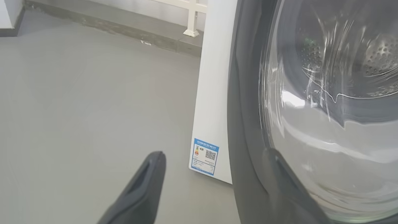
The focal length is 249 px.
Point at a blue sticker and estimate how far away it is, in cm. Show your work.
Pixel: (205, 156)
Edge pixels: (192, 154), (216, 159)
Span in pixels = sqrt((216 - 192)**2 + (159 - 154)**2) = 25 px
Real span ~ 6.3 cm
Distance = focal length * real span / span in pixels = 249 * 6.3 / 25 = 62.7 cm
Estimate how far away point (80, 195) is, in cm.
56.3
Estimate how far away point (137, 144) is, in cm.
72.5
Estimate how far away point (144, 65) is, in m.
1.125
